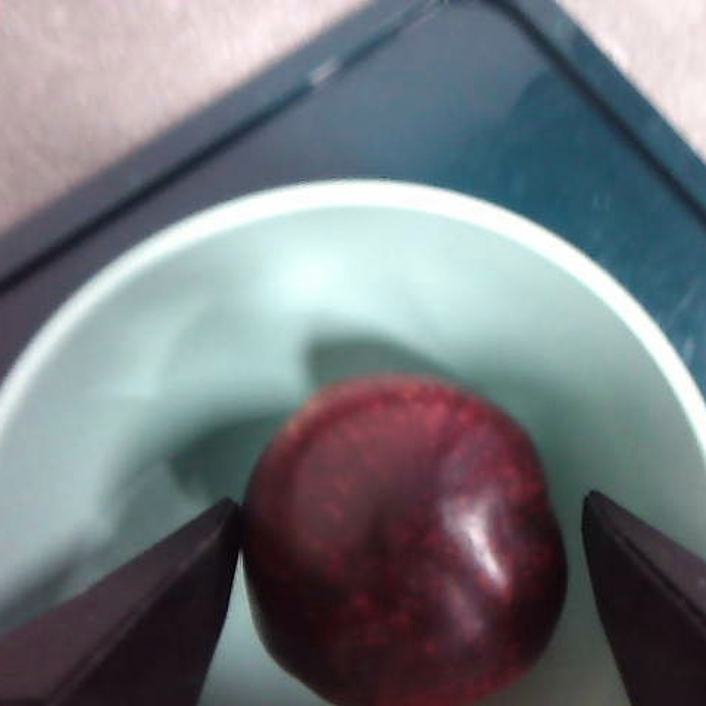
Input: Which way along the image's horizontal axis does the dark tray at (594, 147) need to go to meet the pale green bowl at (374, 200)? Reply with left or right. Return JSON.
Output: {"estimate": "left"}
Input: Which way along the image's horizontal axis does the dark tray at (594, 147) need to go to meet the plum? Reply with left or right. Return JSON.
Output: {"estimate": "left"}
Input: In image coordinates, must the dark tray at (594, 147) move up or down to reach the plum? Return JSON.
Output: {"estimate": "down"}
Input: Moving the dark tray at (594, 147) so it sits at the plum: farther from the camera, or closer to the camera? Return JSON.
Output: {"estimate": "closer"}
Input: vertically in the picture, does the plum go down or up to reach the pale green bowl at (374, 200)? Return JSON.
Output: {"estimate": "up"}
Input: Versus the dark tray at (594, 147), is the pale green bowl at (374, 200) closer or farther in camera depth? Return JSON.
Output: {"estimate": "closer"}
